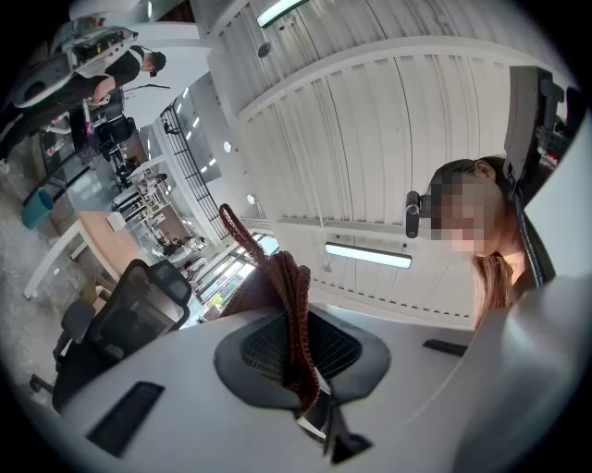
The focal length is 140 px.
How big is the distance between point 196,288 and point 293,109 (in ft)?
23.475

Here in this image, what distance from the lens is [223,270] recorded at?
6036mm

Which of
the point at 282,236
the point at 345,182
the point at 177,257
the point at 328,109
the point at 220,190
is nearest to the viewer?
the point at 328,109

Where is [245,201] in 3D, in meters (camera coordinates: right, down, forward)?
(-3.147, -2.207, 8.381)

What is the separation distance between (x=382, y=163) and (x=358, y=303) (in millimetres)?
3086

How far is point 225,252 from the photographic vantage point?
272.22 inches

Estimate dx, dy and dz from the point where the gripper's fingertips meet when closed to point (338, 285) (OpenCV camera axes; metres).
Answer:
(1.062, 1.169, 3.262)

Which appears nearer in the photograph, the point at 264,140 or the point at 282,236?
the point at 264,140

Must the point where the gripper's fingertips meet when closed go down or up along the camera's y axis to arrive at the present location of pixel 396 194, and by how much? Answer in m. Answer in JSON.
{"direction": "up", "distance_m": 0.578}

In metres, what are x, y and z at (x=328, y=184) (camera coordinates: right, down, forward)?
(0.478, -0.765, 1.932)

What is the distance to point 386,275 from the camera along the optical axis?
7.585ft

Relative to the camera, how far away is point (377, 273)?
240.4cm

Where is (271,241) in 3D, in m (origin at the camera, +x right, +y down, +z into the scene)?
(-1.261, 0.243, 7.197)

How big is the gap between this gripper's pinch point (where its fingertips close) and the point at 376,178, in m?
1.874

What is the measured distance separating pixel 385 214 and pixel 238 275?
18.666 ft

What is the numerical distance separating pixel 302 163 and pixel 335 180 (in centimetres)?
55.3

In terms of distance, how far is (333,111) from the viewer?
1.283m

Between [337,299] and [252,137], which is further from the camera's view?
[337,299]

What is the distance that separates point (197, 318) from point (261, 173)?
385.2 cm

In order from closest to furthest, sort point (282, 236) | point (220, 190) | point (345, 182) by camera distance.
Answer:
1. point (345, 182)
2. point (282, 236)
3. point (220, 190)

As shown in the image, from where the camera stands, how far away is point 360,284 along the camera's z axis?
286.8cm

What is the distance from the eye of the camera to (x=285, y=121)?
5.449 ft

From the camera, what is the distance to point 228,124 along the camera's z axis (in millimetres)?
1847

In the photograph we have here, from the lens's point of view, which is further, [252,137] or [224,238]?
[224,238]

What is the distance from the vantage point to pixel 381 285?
99.62 inches

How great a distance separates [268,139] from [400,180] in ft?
6.545

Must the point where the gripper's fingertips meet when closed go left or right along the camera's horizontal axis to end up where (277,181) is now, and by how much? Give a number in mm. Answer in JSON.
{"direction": "left", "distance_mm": 330}
